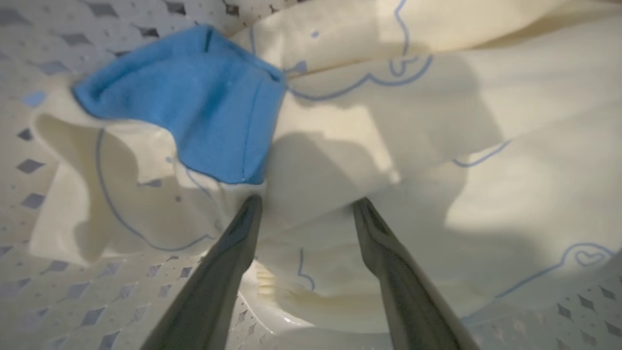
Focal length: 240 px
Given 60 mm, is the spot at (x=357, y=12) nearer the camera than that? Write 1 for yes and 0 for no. 0
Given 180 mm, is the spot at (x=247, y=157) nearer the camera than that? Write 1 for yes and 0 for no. 1
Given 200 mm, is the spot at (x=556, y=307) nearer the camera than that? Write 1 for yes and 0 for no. 1
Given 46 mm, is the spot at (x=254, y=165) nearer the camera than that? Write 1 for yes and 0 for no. 0
